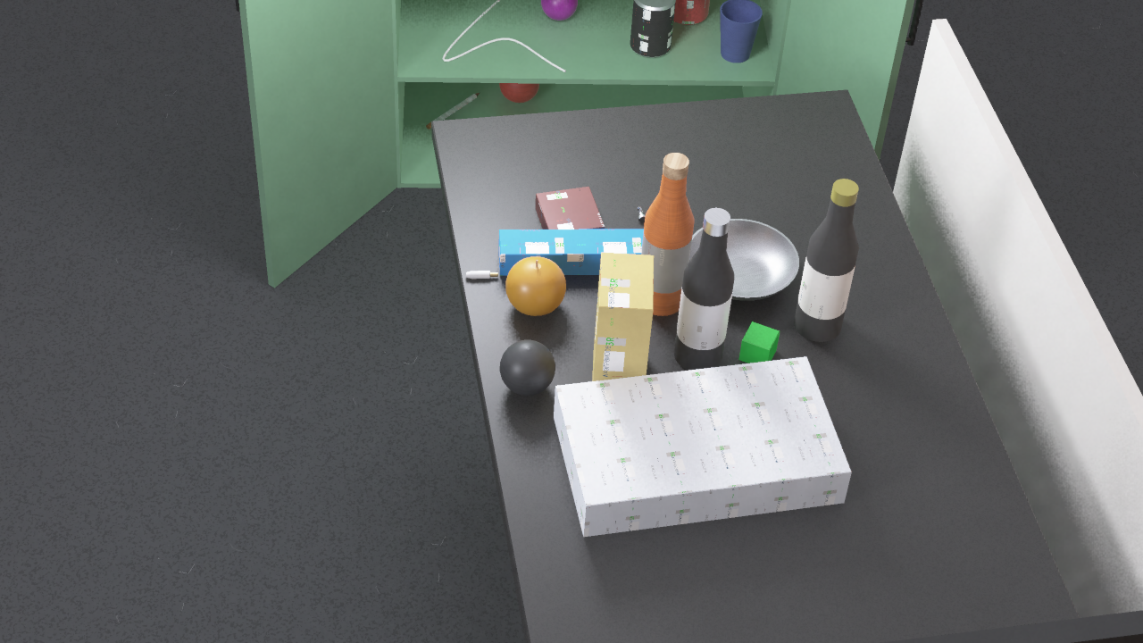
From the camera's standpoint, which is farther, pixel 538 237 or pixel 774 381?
pixel 538 237

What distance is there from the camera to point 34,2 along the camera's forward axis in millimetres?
3713

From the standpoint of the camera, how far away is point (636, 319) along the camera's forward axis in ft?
6.79

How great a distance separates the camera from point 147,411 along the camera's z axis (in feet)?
9.72

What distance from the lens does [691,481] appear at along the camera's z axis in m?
2.03

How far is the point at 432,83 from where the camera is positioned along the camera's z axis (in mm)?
3571

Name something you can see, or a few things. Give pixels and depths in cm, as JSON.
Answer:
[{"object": "bottle", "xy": [829, 268], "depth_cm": 217.5}, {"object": "bowl", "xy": [757, 259], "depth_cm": 235.9}]

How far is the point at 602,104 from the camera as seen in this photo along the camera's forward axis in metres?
3.55

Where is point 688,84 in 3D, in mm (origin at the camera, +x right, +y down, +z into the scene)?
(207, -420, 3221)

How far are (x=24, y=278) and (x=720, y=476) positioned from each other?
1609 millimetres

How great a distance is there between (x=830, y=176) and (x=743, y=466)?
0.59 meters

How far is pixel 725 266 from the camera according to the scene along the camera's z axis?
6.937 ft

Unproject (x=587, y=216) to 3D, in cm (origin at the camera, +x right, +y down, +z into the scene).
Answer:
(2.0, -13.7, 236.7)

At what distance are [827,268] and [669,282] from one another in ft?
0.65

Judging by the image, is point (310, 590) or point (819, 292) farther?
point (310, 590)

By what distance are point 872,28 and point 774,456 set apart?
101.7 centimetres

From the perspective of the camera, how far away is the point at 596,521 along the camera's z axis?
202.1cm

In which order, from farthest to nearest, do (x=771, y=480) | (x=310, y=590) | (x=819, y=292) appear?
(x=310, y=590)
(x=819, y=292)
(x=771, y=480)
